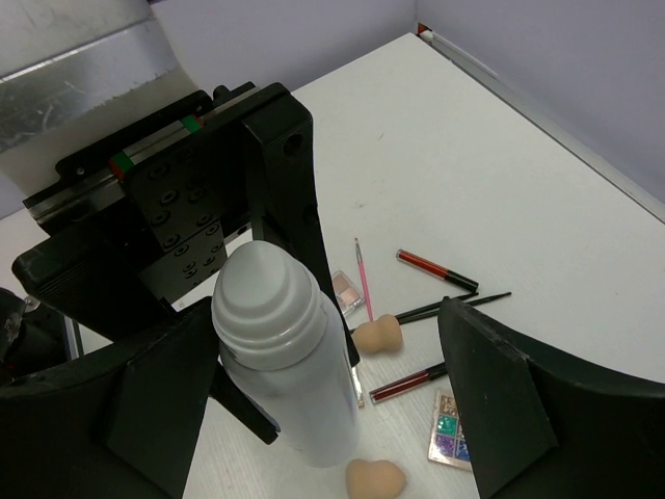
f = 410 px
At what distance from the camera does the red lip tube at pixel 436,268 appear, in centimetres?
From where the picture was taken, the red lip tube at pixel 436,268 is about 49.2 centimetres away.

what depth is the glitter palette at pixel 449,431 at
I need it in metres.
The camera sees the glitter palette at pixel 449,431 at a depth of 0.407 metres.

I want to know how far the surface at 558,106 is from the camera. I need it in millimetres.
From the viewpoint of this photo, the surface at 558,106 is 592 millimetres away.

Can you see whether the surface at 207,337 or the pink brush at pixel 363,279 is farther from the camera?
Between the surface at 207,337 and the pink brush at pixel 363,279, the one lying at greater depth is the pink brush at pixel 363,279.

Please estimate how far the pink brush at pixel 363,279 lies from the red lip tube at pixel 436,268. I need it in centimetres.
The distance of the pink brush at pixel 363,279 from the red lip tube at pixel 436,268 is about 9.0 centimetres.

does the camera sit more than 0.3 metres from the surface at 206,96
nope

